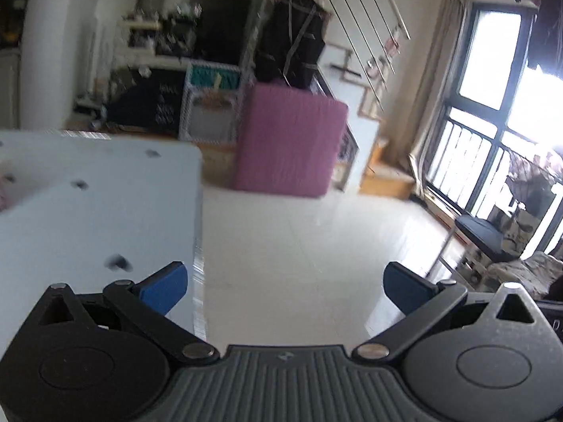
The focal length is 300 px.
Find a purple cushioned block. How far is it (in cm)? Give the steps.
Position in the image: (291, 132)
Edges: (280, 194), (300, 90)
Size in pixels = sqrt((300 - 280)^2 + (194 - 90)^2) = 106 px
Actual size: about 74.1 cm
Depth = focal length * actual size / size in pixels = 300 * 74.1 / 106 = 209.7 cm
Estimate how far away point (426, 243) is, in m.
2.052
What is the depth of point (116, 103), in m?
1.855
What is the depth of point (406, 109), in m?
2.765
